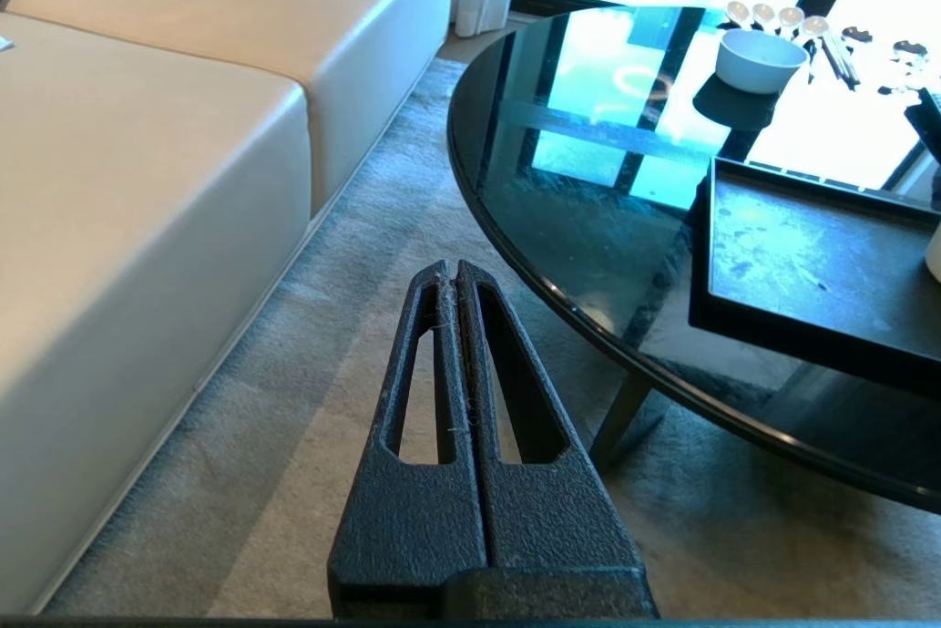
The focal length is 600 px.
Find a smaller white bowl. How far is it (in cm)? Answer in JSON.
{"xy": [760, 56], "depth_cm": 86.0}
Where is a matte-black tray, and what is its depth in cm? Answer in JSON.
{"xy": [816, 287], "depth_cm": 54.4}
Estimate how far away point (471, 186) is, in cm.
63.6
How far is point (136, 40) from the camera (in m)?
0.88
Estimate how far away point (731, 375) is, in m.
0.48
